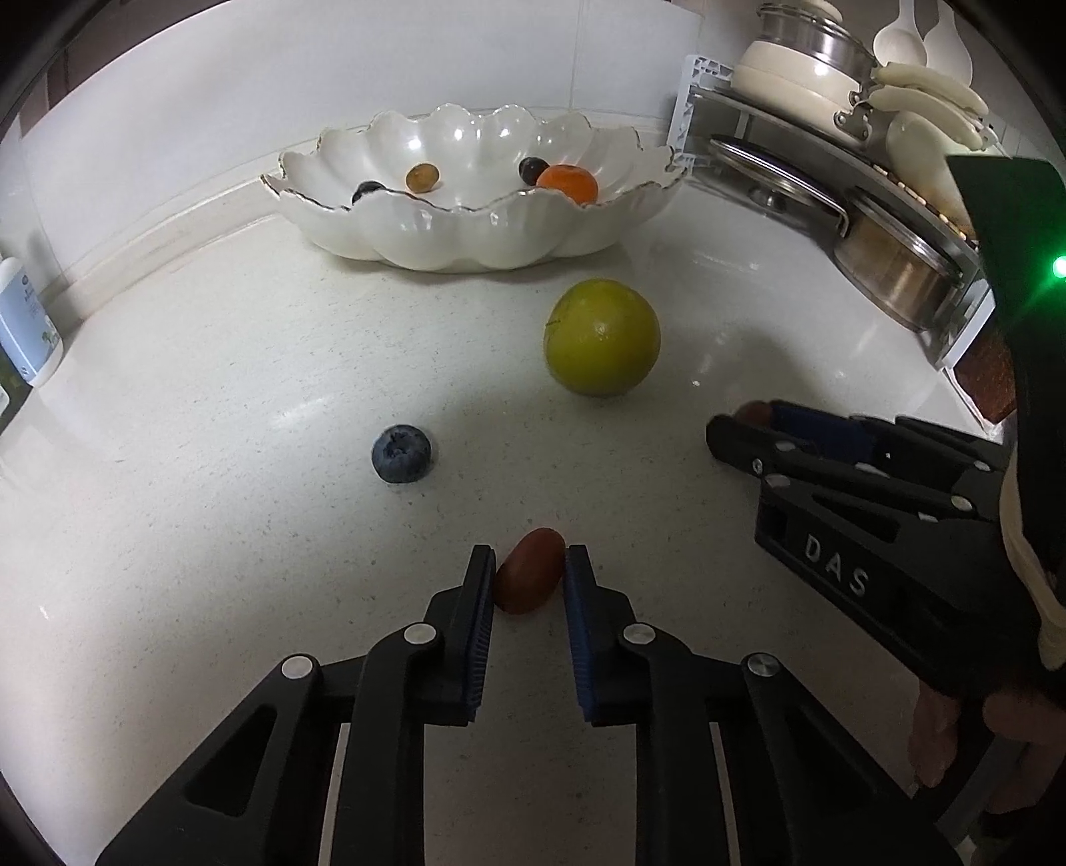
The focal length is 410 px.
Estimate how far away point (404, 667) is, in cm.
6.8
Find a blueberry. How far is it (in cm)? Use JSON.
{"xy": [401, 453], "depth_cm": 13.8}
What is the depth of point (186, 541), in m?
0.122
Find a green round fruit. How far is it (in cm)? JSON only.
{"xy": [601, 338], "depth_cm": 14.5}
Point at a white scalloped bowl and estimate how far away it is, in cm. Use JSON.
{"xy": [466, 233], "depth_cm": 16.6}
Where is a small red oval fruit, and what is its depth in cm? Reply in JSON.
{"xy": [527, 578], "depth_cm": 11.6}
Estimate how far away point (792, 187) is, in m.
0.295
